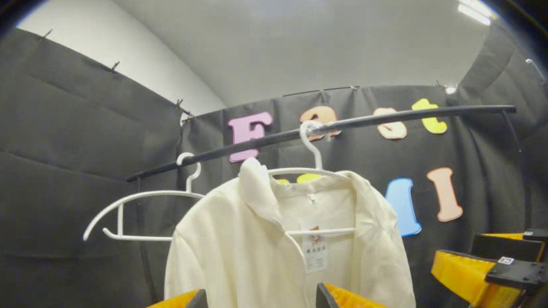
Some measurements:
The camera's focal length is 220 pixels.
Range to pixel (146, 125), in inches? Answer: 45.0
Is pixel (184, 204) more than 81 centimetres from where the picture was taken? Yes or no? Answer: Yes
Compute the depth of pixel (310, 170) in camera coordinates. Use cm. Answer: 33.3
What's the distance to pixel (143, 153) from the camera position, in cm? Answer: 104.3
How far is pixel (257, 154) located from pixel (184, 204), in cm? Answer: 53.4
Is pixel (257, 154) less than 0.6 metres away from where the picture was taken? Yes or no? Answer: No
